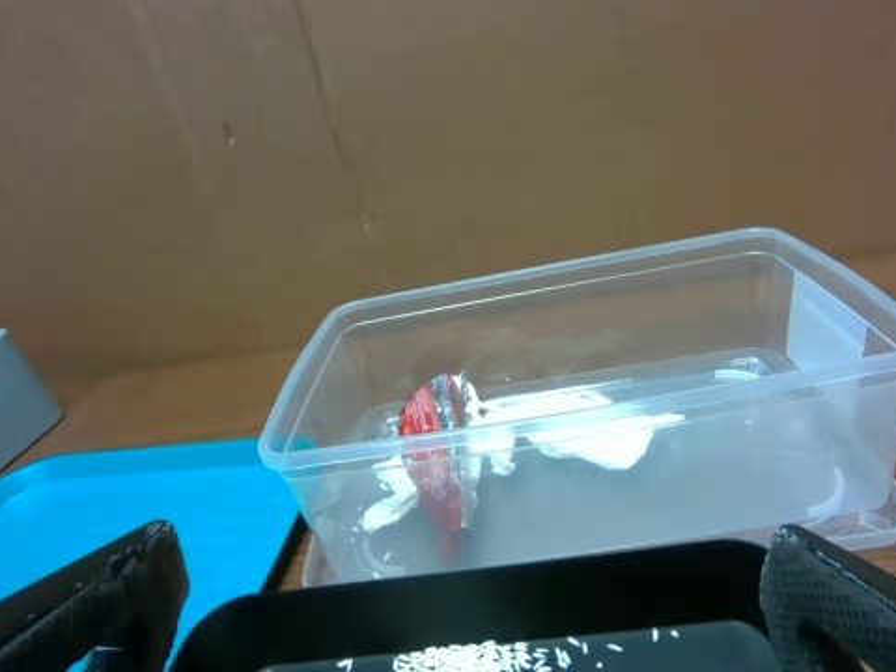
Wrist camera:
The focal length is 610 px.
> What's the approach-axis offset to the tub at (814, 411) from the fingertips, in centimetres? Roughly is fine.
15
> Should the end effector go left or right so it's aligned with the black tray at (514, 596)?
right
